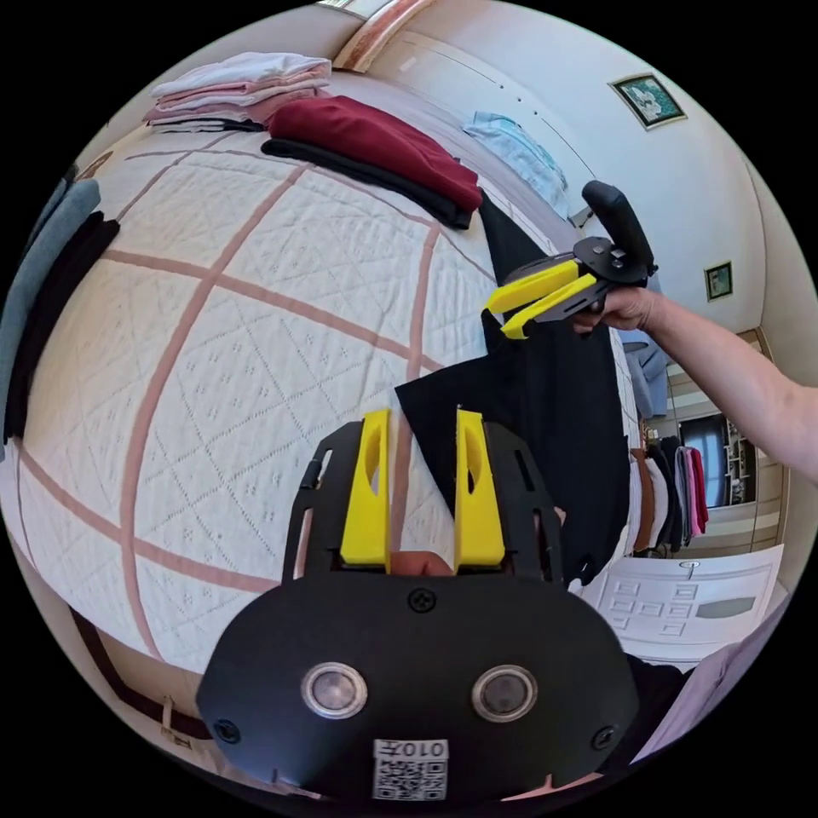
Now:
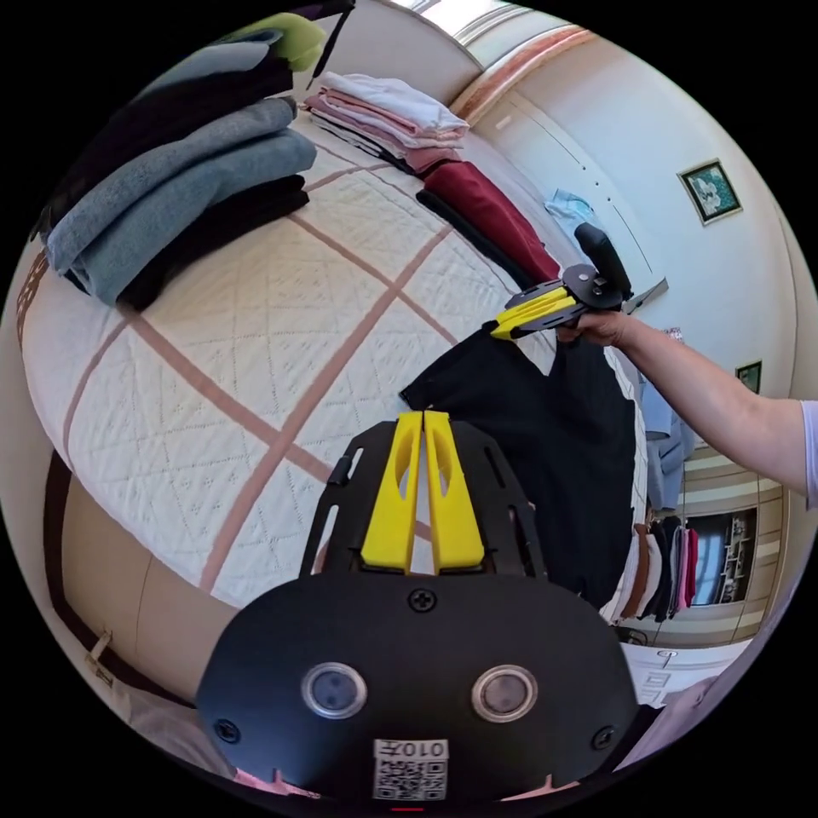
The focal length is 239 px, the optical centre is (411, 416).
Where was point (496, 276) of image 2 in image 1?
[381, 201]
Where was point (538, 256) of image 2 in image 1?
[443, 167]
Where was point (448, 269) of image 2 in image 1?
[301, 216]
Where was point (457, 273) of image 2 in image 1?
[316, 215]
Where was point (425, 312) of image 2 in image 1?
[259, 287]
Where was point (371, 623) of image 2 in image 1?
on the gripper
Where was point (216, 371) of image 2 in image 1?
[69, 478]
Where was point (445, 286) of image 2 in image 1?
[294, 239]
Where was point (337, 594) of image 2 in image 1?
on the gripper
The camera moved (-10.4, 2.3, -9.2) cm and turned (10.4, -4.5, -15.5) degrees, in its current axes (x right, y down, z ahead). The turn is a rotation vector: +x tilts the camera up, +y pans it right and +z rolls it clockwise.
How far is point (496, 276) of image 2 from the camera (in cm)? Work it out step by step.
Same point in image 1: (381, 201)
Lens distortion: too large to triangulate
Depth by eye ≈ 38.6 cm
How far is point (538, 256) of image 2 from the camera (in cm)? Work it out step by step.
Same point in image 1: (443, 167)
Lens distortion: too large to triangulate
Depth by eye ≈ 40.8 cm
